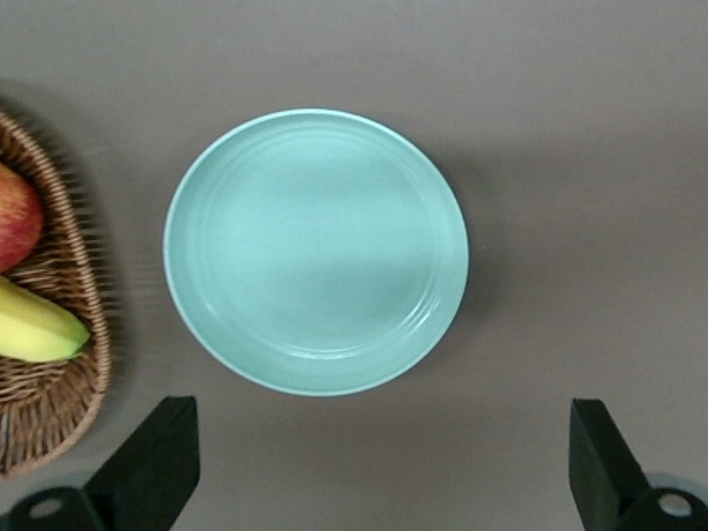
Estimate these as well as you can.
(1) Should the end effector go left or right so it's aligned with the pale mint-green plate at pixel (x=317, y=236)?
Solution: Confirmed: left.
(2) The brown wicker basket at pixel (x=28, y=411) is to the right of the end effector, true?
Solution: no
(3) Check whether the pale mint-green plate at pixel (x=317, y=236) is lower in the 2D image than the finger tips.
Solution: No.
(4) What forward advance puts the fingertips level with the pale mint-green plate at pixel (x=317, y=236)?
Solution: The pale mint-green plate at pixel (x=317, y=236) is 26.7 cm ahead.
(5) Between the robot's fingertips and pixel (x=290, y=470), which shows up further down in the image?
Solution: Pixel (x=290, y=470) is further down in the image.
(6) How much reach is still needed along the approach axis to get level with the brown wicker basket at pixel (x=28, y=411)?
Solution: The brown wicker basket at pixel (x=28, y=411): 26.9 cm.
